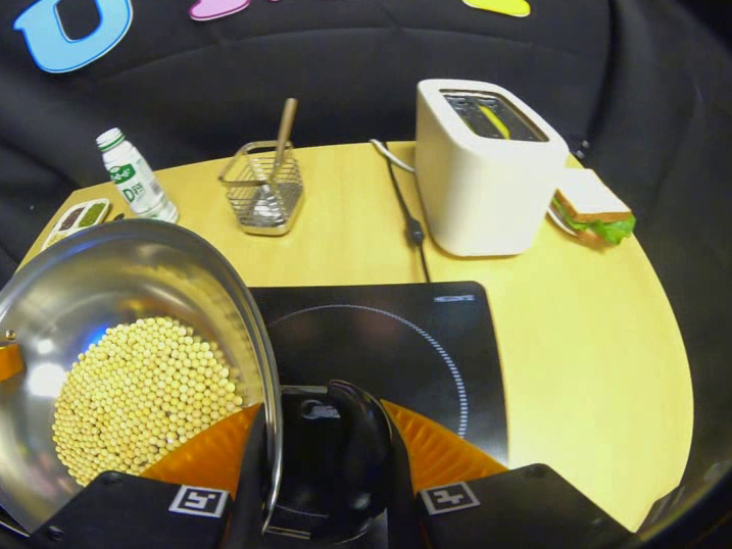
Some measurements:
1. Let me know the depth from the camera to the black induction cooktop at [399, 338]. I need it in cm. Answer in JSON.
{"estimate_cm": 27.3}
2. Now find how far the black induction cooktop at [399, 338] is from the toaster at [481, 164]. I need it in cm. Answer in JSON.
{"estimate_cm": 18.4}
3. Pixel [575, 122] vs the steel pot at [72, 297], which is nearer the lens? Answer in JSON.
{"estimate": "steel pot at [72, 297]"}
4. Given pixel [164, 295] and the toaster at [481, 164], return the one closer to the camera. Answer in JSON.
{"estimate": "pixel [164, 295]"}
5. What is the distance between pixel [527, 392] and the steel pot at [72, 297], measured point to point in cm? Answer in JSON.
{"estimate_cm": 40.4}
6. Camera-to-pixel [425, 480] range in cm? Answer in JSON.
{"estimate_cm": 7.4}
